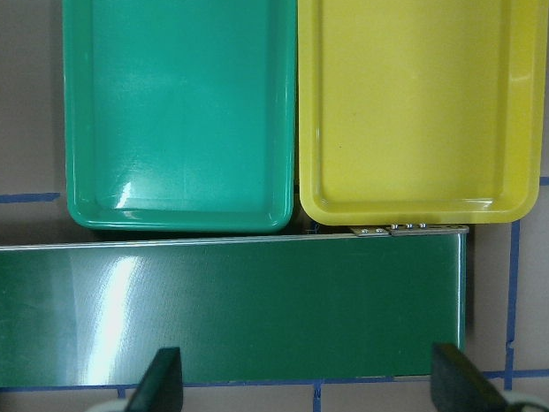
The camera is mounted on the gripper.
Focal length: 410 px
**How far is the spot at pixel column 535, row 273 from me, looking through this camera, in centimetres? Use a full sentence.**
Relative to the camera, the spot at pixel column 535, row 273 sits at a depth of 49.3 cm.

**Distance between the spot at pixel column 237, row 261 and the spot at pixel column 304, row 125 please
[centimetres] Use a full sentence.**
The estimated distance from the spot at pixel column 304, row 125 to the spot at pixel column 237, row 261 is 16.4 cm.

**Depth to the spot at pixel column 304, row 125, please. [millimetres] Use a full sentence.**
Seen from the camera, the spot at pixel column 304, row 125 lies at a depth of 448 mm.

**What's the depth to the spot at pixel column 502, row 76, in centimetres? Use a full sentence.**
In this image, the depth of the spot at pixel column 502, row 76 is roughly 46.3 cm.

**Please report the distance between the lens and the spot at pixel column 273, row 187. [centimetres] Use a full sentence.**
Measured from the camera, the spot at pixel column 273, row 187 is 47.8 cm away.

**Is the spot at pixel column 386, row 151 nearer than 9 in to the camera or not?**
No.

